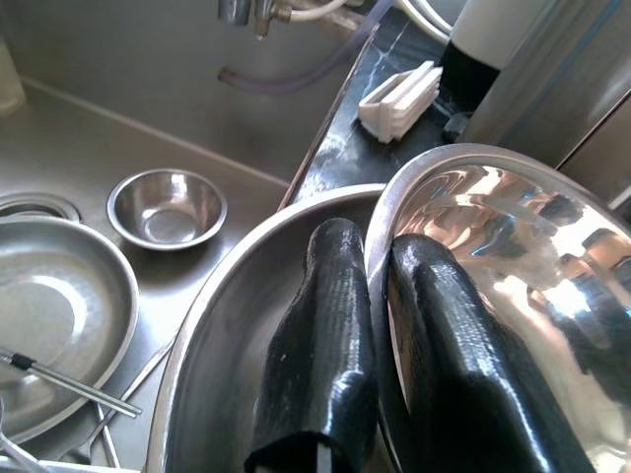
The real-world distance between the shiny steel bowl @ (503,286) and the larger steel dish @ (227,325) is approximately 11.5 centimetres.
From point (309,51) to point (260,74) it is 6.4 centimetres.
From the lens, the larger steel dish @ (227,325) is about 12.0 centimetres away.
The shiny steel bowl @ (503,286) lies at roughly 16.5 centimetres from the camera.
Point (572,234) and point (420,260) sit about 11.8 centimetres from each other.
